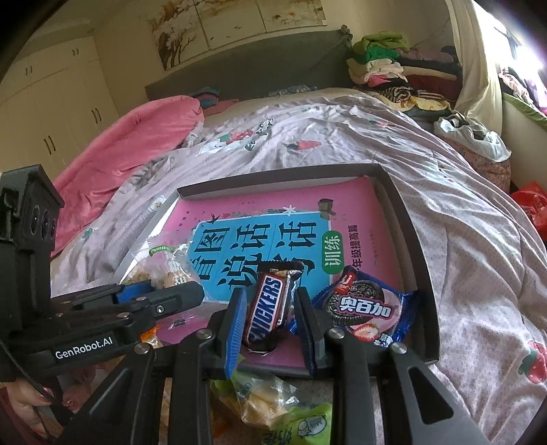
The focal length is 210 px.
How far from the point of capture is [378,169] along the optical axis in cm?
22.1

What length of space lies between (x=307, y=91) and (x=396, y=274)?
1.709 m

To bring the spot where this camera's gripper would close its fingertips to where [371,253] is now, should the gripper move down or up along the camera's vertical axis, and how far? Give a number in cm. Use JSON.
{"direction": "up", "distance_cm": 2.4}

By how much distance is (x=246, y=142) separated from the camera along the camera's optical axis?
48.6cm

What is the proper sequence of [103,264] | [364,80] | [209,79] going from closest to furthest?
[103,264] → [364,80] → [209,79]

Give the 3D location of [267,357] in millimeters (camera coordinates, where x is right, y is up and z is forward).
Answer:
(-3, -80, 128)

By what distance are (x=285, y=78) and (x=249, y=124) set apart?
138.5 centimetres

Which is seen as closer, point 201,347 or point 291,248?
point 201,347

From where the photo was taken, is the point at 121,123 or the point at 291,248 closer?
the point at 291,248

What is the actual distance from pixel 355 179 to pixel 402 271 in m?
0.137

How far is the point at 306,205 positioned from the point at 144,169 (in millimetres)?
530

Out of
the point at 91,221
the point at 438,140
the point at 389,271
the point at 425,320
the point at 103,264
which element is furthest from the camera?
the point at 91,221

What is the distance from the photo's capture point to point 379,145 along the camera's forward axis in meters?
0.336

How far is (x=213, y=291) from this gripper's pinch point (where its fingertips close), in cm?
7.9

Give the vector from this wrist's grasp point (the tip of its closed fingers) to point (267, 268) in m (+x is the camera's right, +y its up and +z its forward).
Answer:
(-0.004, 0.013, 0.042)

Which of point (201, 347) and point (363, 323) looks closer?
point (201, 347)

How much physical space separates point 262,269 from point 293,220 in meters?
0.078

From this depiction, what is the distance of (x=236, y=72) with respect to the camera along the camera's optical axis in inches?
58.84

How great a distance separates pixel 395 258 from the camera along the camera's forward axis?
16.0 cm

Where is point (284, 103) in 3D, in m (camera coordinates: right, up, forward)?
(0.055, 0.579, 0.761)

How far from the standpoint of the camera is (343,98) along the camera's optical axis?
2.167ft

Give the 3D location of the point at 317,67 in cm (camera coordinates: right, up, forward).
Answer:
(40.4, 150.6, 135.4)

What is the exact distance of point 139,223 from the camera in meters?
0.293

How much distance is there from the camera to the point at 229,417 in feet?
0.315

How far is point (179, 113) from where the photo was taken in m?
0.752

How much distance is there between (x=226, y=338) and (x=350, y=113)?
68.1 centimetres

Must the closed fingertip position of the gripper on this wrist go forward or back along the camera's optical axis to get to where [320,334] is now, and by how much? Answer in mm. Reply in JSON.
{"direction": "back", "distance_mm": 51}
